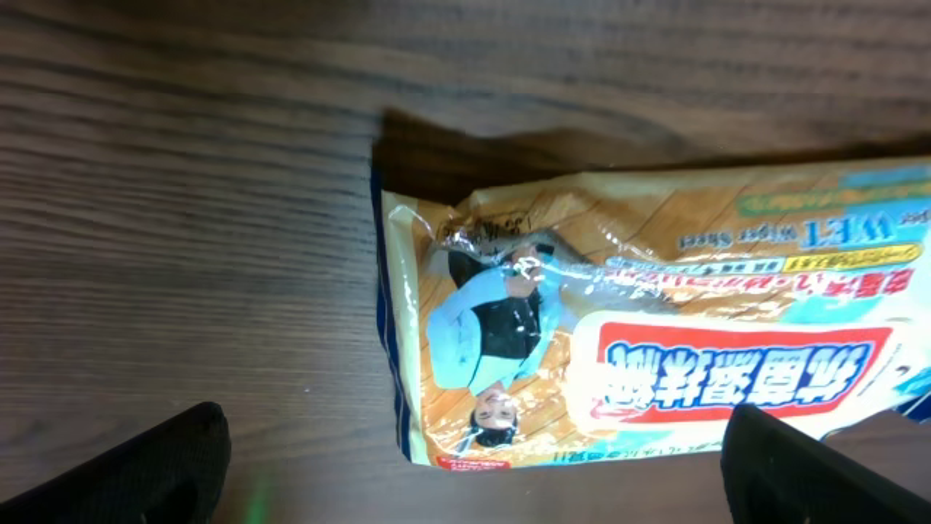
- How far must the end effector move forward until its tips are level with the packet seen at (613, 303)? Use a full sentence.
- Along the tool axis, the packet seen at (613, 303) sits beyond the tool tip by 0.047 m.
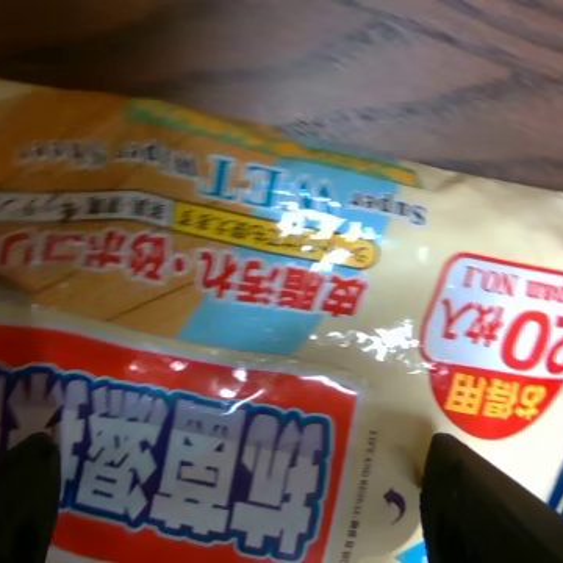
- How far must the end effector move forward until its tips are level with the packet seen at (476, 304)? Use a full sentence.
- Along the tool axis, the packet seen at (476, 304) sits beyond the tool tip by 0.015 m.
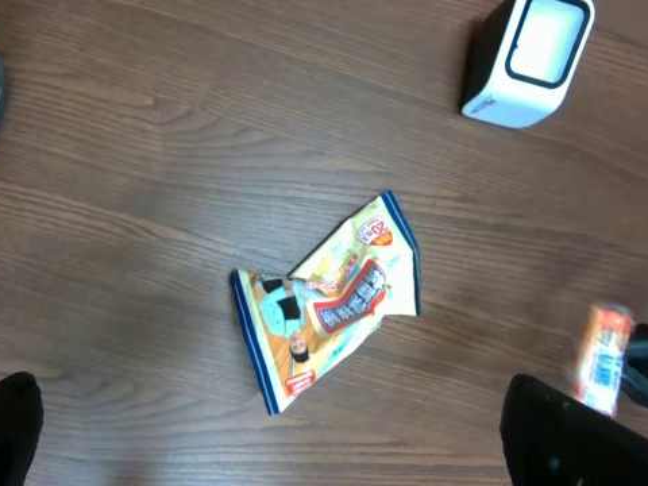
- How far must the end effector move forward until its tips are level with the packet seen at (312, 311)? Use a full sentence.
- Along the tool axis, the packet seen at (312, 311) sits beyond the tool tip by 0.275 m.
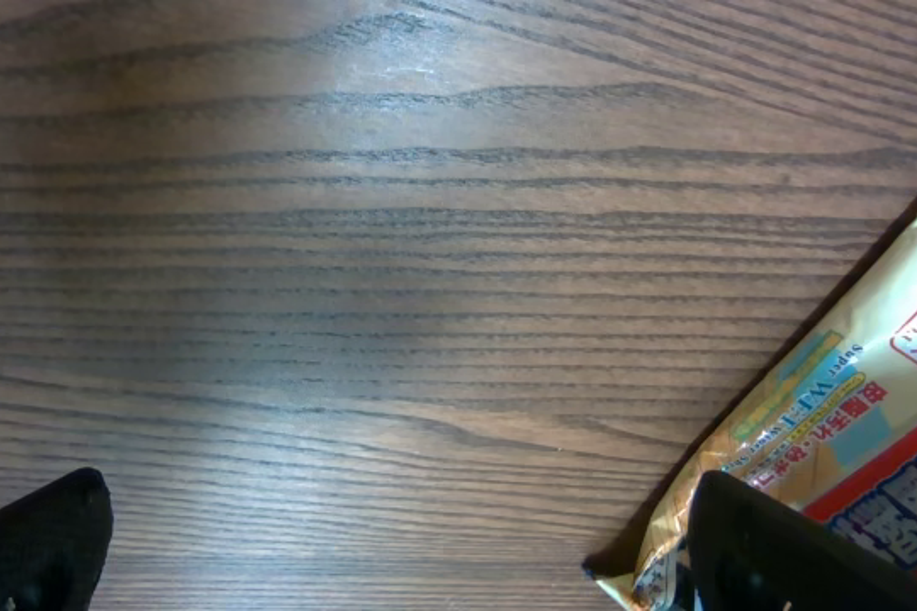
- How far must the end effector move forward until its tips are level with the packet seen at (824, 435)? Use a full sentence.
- Along the tool axis, the packet seen at (824, 435) sits beyond the tool tip by 0.110 m.
